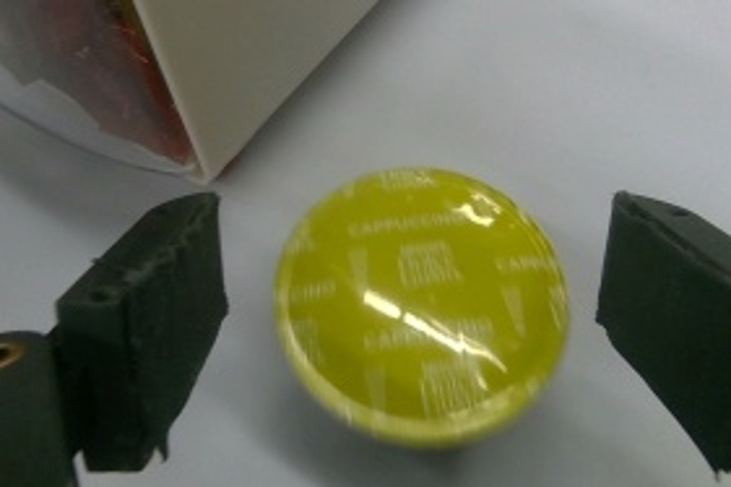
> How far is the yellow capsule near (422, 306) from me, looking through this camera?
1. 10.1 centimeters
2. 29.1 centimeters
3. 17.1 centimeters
1
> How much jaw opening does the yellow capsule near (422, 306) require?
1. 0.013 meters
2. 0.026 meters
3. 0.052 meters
3
